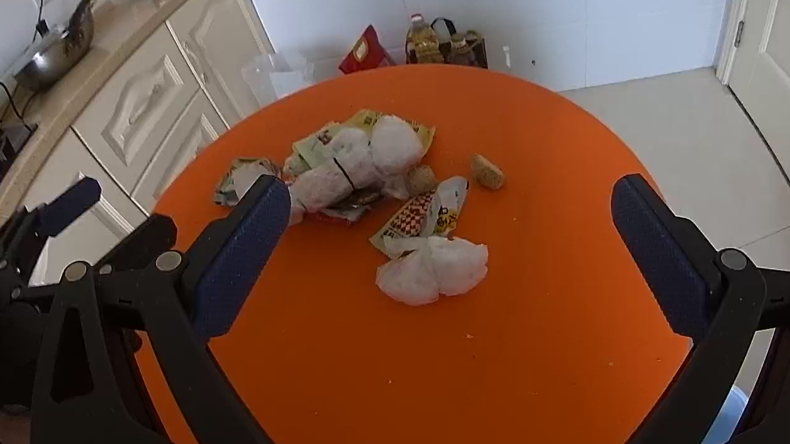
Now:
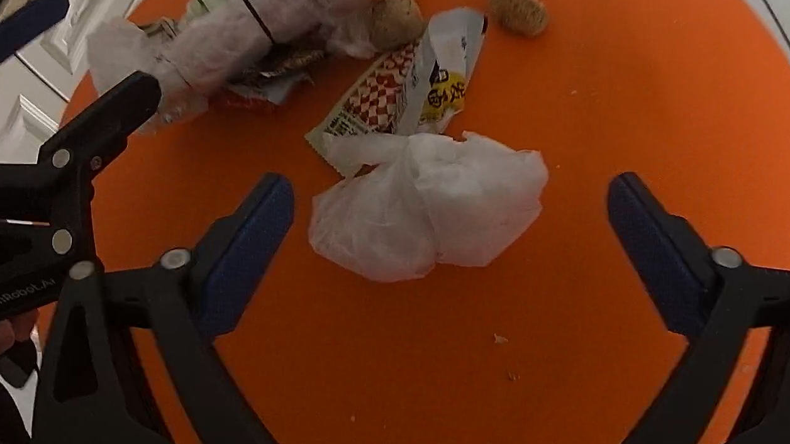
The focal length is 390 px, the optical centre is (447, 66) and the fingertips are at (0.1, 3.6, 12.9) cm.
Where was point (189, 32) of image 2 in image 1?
[304, 178]
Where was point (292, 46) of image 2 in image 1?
[362, 190]
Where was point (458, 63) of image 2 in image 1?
[453, 204]
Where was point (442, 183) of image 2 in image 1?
[441, 255]
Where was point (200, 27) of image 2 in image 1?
[311, 177]
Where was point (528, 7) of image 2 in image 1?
[492, 174]
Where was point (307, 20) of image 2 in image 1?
[373, 178]
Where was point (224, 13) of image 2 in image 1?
[325, 170]
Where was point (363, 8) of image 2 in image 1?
[403, 173]
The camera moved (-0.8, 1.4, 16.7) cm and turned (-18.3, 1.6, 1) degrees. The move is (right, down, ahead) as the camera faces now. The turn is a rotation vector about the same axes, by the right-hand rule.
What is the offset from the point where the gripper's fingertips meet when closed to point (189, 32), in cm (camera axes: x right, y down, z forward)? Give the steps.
Match in image 1: (304, 178)
Lens distortion: too large to triangulate
Depth by eye ~ 15.8 cm
Right of the camera ~ -12.5 cm
Down from the camera ~ -1.7 cm
From the fingertips = (right, down, depth) - fingertips = (-12.5, -1.7, 15.8) - (0.1, 3.6, 12.9) = (-12.6, -5.3, 2.9) cm
Between the fingers? no
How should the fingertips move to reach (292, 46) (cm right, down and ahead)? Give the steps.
Match in image 1: (362, 190)
Lens distortion: small
Corrected for the turn = (362, 190) rotated by (18.3, -1.6, -1) degrees = (356, 63)
Parallax in x = 356 - 292 = 64 px
Pixels from centre = 356 - 447 = -91 px
Depth = (focal length * move right - pixels from centre * move ahead) / parallax = (390 * (-0.8) - (-91) * 16.7) / 64 = (-312 - (-1519.7)) / 64 = 1207.7 / 64 = 18.9 cm
Right of the camera ~ -8.0 cm
Down from the camera ~ -1.0 cm
From the fingertips = (right, down, depth) - fingertips = (-8.0, -1.0, 18.9) - (0.1, 3.6, 12.9) = (-8.1, -4.6, 6.0) cm
Between the fingers? no
